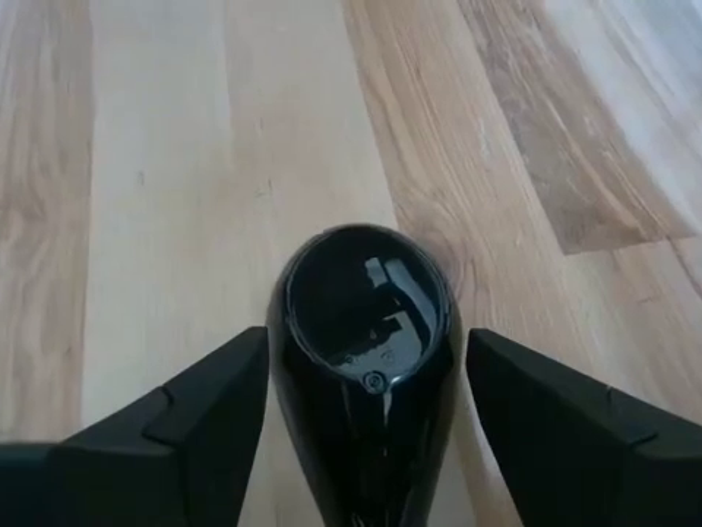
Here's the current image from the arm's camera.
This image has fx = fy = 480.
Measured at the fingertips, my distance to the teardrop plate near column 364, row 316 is 0.009 meters.
